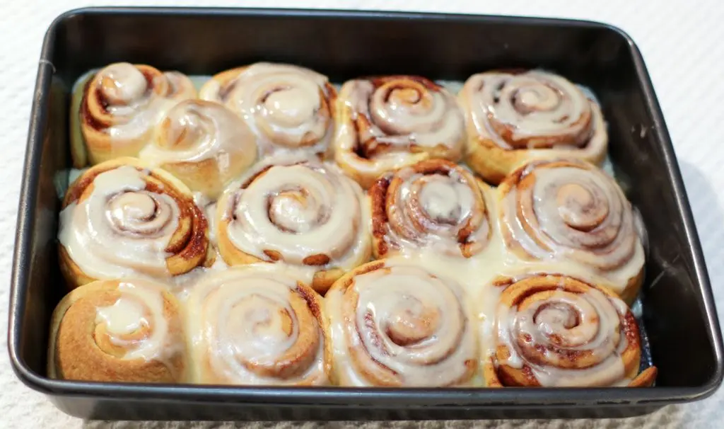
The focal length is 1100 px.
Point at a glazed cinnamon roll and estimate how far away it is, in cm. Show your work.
Position in the image: (563, 336)
Edge pixels: (493, 323), (655, 367)
Size in pixels = sqrt((655 - 493)^2 + (367 - 323)^2) = 168 px
Real size ≈ 8.3 cm
Depth = focal length * real size / size in pixels = 1100 * 8.3 / 168 = 54.3 cm
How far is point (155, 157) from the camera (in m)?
0.587
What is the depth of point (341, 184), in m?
0.592
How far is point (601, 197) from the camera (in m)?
0.592
